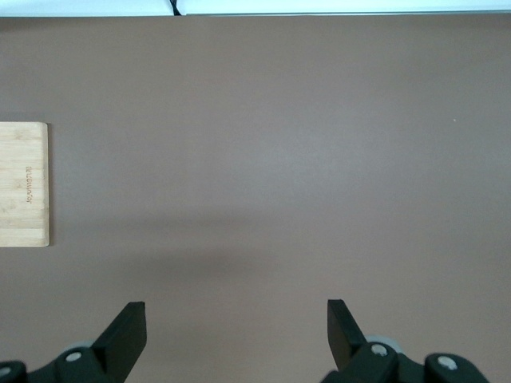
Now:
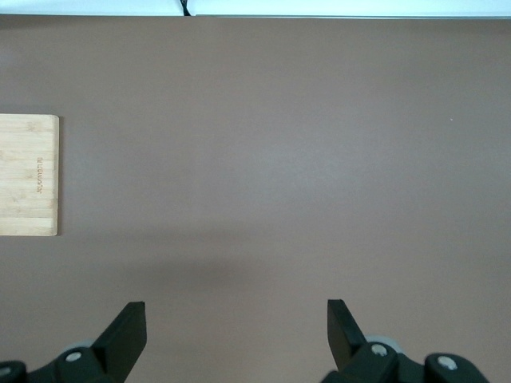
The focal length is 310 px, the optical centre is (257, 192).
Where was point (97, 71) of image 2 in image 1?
[86, 75]
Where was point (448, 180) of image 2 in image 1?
[450, 183]
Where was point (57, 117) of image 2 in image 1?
[45, 124]
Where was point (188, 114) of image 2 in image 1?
[180, 119]
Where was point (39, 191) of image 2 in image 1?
[29, 201]
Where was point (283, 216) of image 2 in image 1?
[280, 222]
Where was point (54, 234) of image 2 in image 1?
[46, 244]
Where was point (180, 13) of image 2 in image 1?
[170, 13]
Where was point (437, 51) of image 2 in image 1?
[439, 48]
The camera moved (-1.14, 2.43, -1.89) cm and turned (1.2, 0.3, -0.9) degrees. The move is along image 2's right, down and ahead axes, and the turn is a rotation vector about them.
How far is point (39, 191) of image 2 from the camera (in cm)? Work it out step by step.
Same point in image 1: (29, 201)
Lens distortion: small
Without the rotation = (29, 201) rotated by (-1.2, -0.3, 0.9) degrees = (26, 204)
Parallax in x = 26 - 39 = -13 px
Pixels from centre = 26 - 257 = -231 px
Depth = (focal length × move right - pixels from centre × move ahead) / parallax = (310 × (-1.14) - (-231) × (-1.89)) / (-13) = (-353.4 - 436.59) / (-13) = -789.99 / (-13) = 60.8 cm
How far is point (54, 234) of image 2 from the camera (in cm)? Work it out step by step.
Same point in image 1: (46, 244)
Lens distortion: small
Without the rotation = (46, 244) rotated by (-1.2, -0.3, 0.9) degrees = (42, 248)
Parallax in y = 248 - 234 = 14 px
Pixels from centre = 248 - 192 = 56 px
Depth = (focal length × move down - pixels from centre × move ahead) / parallax = (310 × 2.43 - 56 × (-1.89)) / 14 = (753.3 - (-105.84)) / 14 = 859.14 / 14 = 61.4 cm
